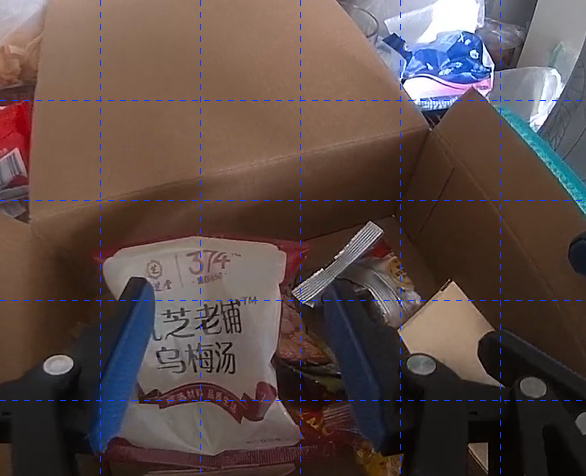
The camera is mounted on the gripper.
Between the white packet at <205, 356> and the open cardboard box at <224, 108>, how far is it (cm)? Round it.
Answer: 13
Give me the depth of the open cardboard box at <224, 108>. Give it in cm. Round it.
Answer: 21
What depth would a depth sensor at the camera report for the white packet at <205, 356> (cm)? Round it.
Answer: 15
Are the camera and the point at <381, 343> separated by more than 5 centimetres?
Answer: Yep.
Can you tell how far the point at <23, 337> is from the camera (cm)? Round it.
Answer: 14
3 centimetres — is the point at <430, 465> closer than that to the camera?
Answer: Nope.
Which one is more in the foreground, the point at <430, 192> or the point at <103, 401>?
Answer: point at <103, 401>
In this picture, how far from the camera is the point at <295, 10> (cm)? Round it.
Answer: 26
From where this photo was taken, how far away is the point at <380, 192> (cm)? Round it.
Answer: 26
